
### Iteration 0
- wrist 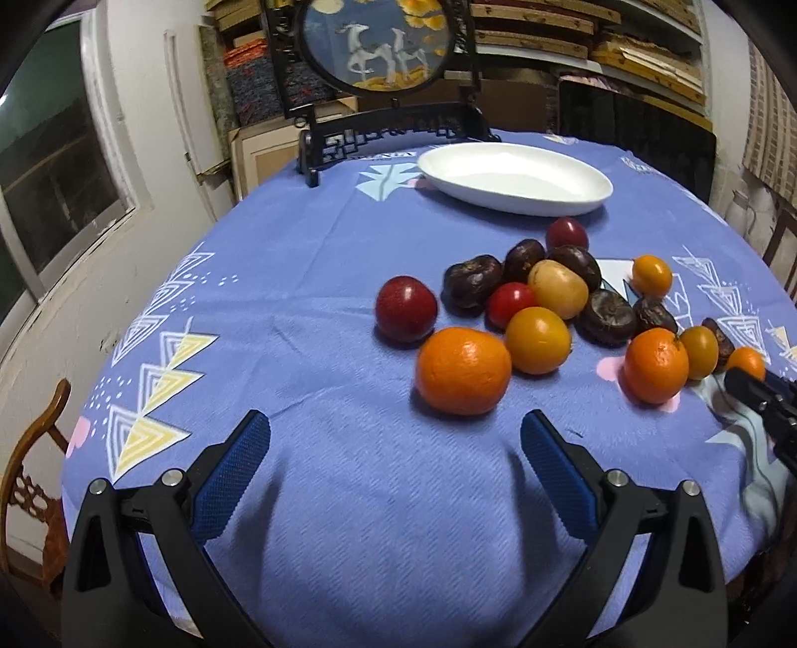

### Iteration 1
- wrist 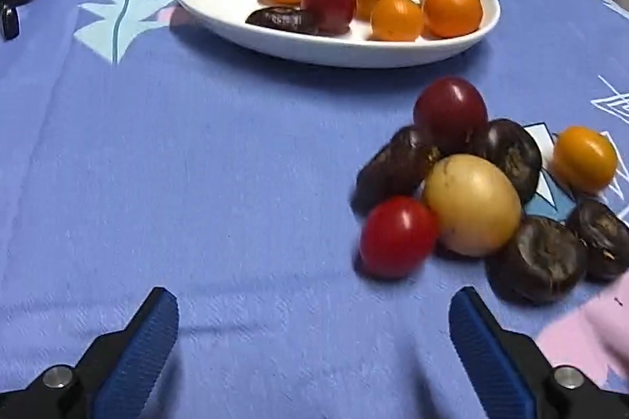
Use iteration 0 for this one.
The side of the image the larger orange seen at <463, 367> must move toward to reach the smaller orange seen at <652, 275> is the right.
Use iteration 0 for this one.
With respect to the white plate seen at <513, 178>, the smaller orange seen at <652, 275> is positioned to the right in the frame.
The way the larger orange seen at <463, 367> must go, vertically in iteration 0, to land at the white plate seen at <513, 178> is up.
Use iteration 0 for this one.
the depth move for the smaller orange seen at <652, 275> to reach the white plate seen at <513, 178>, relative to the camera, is farther
